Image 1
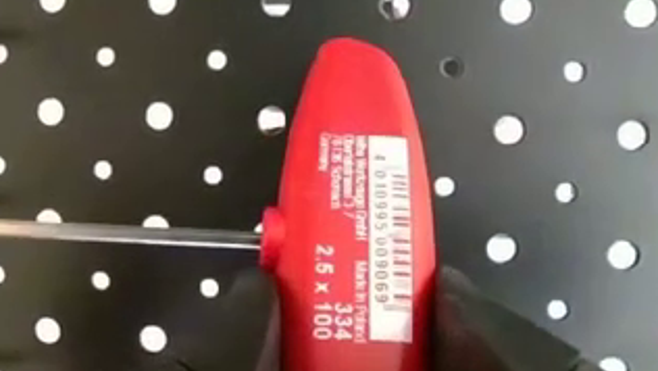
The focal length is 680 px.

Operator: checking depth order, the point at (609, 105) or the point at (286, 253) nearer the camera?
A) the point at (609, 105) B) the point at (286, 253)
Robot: B
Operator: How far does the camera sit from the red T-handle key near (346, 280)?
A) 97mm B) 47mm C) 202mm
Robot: A
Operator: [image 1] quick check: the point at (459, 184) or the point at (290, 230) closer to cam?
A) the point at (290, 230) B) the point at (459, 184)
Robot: A
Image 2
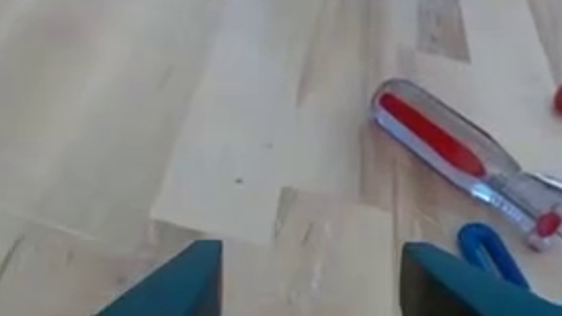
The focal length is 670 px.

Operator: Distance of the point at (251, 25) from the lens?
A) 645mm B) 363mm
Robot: B
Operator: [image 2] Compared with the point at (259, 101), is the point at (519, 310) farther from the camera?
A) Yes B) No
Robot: B
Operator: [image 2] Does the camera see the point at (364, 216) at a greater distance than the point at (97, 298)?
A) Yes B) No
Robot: A
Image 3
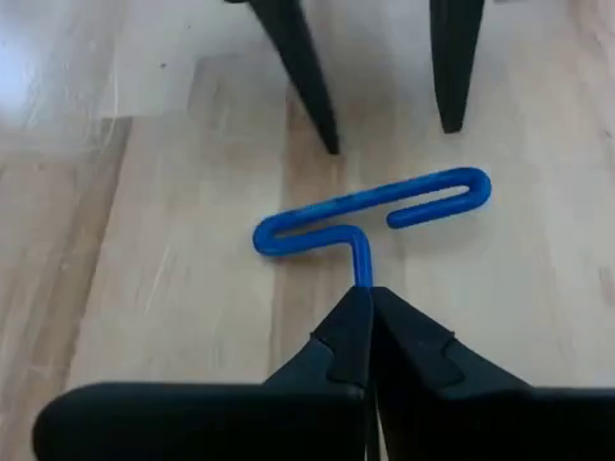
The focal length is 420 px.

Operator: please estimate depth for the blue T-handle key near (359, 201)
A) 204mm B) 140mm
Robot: B
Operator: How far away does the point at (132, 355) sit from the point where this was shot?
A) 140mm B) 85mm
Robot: A
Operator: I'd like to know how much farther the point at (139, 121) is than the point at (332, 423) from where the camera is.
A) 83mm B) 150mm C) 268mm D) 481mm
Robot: B
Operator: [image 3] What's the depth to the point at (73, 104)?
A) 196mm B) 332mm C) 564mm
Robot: A
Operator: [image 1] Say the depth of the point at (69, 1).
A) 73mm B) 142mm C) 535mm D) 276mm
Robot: B
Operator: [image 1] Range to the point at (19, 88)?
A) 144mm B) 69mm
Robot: A
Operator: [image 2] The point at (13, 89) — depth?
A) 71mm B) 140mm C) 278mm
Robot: C
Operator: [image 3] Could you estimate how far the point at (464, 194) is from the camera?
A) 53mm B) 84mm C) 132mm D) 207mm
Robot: C
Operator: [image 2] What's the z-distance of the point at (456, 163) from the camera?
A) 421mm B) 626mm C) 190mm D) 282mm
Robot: D
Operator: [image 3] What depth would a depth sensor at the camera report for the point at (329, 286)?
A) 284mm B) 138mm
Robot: B
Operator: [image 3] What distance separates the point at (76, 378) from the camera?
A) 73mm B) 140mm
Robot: B
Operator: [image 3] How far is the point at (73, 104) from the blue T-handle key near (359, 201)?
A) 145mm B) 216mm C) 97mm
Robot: A
